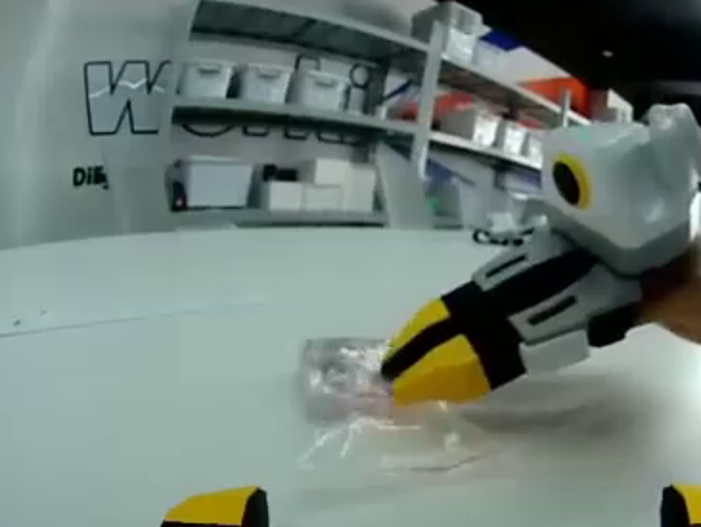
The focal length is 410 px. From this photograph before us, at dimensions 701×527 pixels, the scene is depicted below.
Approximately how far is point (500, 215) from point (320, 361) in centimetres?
95.8

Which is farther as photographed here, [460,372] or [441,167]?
[441,167]

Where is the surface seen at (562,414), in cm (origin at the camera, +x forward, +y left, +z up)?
(21.3, -12.8, -9.4)

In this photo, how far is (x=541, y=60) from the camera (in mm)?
3357

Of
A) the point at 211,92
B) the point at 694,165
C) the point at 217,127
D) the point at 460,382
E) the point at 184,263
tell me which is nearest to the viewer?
the point at 694,165

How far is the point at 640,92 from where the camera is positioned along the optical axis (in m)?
3.709

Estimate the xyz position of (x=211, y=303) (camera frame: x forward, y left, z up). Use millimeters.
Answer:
(419, 152, -38)

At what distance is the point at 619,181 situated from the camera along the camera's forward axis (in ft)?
0.493

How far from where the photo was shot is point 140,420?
198 mm

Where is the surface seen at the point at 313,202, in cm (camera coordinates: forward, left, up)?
(228.4, 22.0, 34.5)

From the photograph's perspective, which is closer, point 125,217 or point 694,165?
point 694,165

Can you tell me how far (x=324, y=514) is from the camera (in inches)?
5.55

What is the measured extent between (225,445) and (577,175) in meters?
0.218

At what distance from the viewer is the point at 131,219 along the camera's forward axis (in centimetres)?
214.9

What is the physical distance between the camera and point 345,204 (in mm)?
2313

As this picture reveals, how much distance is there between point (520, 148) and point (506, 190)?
0.528 meters

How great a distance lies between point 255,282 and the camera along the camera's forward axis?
51.6 centimetres

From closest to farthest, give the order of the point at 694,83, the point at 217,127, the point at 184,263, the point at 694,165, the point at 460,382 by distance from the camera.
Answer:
the point at 694,165 → the point at 460,382 → the point at 184,263 → the point at 217,127 → the point at 694,83

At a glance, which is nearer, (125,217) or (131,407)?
(131,407)

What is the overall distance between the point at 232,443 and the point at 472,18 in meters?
2.972

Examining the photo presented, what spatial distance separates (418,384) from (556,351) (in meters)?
0.075

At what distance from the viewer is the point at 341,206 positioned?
2309 millimetres

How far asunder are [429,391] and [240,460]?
0.106m
